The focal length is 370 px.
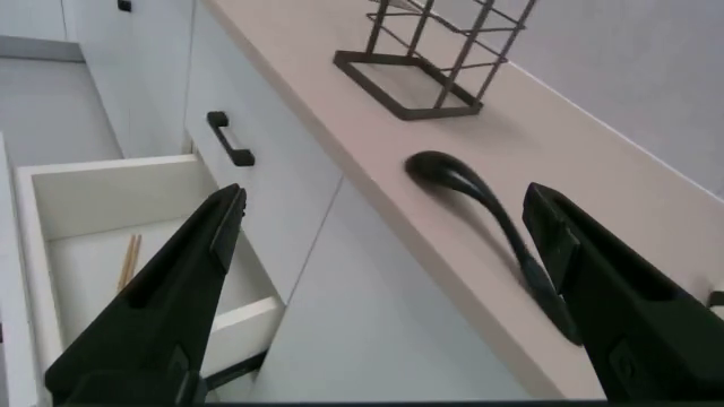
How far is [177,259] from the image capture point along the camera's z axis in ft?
0.28

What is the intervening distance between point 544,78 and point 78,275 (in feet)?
2.89

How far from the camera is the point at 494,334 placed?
9.12 inches

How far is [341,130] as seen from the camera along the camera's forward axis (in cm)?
31.5

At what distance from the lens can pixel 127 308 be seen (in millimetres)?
72

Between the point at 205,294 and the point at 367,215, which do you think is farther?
the point at 367,215

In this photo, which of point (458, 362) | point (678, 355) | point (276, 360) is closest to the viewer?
point (678, 355)

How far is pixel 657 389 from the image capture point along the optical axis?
0.216 feet

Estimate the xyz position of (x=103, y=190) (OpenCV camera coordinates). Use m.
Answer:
(-0.387, -0.022, 0.552)

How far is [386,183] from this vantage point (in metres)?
0.28

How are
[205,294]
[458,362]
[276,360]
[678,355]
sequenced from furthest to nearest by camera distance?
[276,360]
[458,362]
[205,294]
[678,355]

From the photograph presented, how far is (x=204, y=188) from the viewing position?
0.67m

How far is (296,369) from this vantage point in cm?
48.6

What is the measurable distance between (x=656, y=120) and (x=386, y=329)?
0.62 meters

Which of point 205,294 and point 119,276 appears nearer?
point 205,294

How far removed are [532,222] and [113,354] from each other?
11.2 centimetres

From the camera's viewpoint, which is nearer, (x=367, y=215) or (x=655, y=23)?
(x=367, y=215)

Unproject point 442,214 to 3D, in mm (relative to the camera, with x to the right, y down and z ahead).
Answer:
(61, 7, 272)

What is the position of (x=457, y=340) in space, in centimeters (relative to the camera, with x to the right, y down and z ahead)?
(6.9, 9.6, 25.9)

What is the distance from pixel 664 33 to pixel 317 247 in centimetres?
66.2

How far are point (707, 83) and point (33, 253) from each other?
93.5 centimetres

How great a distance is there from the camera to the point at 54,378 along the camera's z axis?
6.1cm

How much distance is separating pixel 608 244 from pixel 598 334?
21mm
